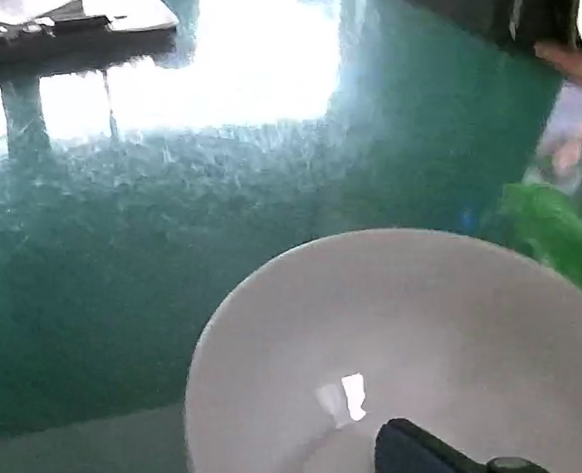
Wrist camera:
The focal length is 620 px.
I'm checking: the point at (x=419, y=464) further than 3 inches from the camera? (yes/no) yes
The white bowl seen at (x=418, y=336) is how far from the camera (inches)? 6.4
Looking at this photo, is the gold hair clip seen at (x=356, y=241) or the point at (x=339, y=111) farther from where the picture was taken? not in the image
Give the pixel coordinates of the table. (x=86, y=219)
